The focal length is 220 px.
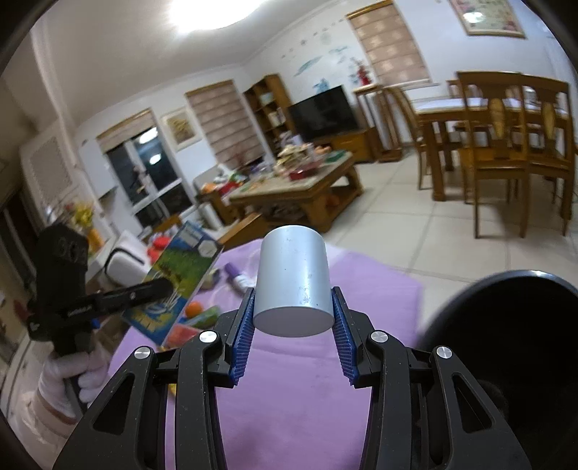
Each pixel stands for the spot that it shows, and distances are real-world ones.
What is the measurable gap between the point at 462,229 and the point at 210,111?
4.288m

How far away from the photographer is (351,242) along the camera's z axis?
1697 millimetres

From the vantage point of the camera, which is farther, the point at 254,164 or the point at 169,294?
the point at 254,164

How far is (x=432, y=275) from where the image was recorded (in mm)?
1099

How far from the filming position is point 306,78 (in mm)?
3225

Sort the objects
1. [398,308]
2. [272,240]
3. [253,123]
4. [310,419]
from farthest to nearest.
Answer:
[253,123] > [398,308] > [310,419] > [272,240]

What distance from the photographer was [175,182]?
11.097 feet

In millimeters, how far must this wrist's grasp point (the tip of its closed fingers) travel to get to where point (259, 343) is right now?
200

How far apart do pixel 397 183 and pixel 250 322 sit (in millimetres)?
2495

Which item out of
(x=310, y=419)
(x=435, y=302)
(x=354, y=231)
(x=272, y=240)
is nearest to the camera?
(x=272, y=240)

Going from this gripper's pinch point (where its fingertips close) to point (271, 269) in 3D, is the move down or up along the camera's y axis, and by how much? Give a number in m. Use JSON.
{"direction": "up", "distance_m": 0.022}

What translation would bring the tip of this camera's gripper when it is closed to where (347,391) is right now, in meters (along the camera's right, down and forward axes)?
(0.058, 0.115, 0.058)

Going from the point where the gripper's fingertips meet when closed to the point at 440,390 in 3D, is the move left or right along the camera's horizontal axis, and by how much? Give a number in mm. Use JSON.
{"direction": "right", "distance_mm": 54}

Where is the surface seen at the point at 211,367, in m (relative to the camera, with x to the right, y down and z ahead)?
(-0.030, 0.049, 0.074)

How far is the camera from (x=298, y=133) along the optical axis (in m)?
3.738

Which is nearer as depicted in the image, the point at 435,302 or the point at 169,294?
the point at 169,294

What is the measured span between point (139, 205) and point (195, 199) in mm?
1013

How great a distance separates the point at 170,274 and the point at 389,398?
20.8 centimetres

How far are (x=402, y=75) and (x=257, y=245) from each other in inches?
135.02

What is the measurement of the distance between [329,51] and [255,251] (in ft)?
12.579

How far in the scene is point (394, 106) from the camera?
2609mm

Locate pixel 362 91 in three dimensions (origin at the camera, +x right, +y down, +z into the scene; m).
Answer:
(0.991, -2.047, 2.405)

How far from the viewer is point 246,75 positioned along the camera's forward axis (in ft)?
12.587

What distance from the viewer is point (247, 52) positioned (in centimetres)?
326.3

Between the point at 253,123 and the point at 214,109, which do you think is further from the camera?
the point at 253,123

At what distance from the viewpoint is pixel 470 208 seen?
53.06 inches

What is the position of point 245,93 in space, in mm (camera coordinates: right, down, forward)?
(-917, -3107, 3851)
